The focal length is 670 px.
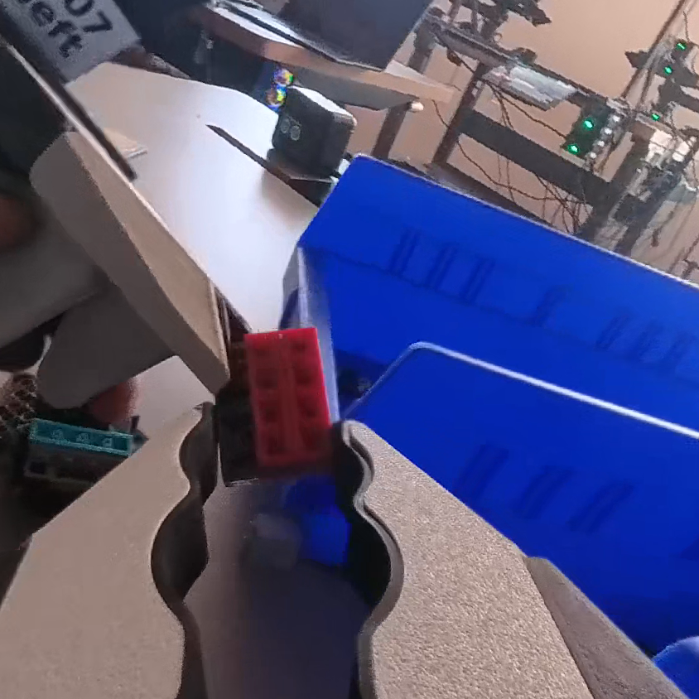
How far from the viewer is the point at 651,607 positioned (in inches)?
10.30

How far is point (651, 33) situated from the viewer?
3.596 m

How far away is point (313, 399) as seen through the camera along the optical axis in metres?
0.144

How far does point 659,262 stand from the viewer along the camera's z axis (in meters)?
3.631

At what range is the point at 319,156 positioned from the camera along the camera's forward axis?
715 millimetres

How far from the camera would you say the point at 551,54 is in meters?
3.810

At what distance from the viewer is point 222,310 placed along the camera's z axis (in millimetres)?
152
